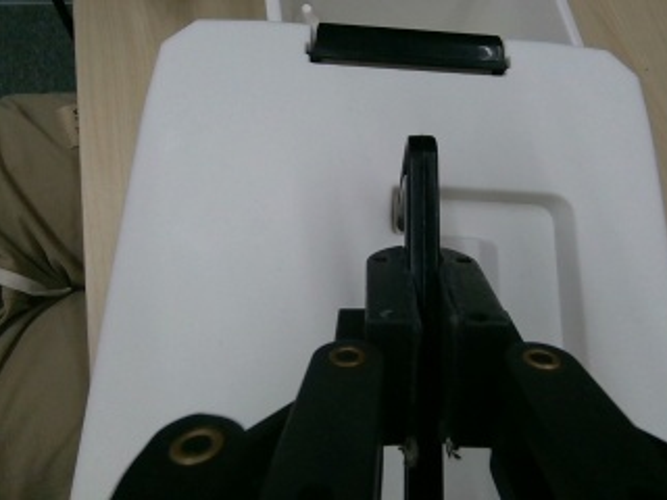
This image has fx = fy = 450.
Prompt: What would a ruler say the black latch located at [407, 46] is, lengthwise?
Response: 6.8 cm.

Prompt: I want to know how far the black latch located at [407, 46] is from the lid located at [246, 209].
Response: 8.2 cm.

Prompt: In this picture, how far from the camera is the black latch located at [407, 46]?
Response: 15.9 cm.

